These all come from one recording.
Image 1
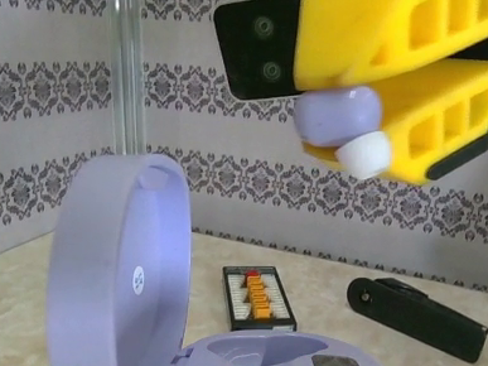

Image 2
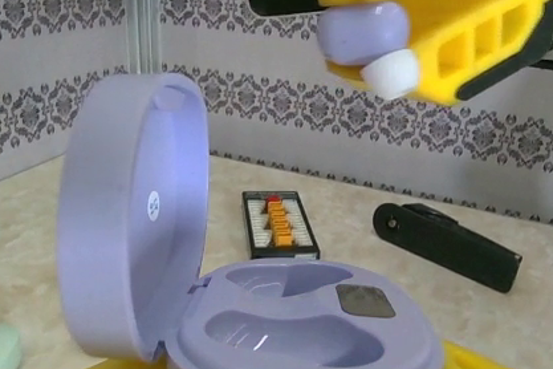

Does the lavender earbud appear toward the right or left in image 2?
right
